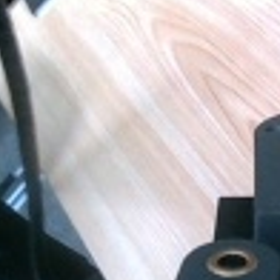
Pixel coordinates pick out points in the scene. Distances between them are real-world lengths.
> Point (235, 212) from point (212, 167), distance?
10.4 in
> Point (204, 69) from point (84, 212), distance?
4.6 in
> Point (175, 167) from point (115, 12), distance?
5.5 in
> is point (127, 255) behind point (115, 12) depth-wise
no
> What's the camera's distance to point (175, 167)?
14.6 in
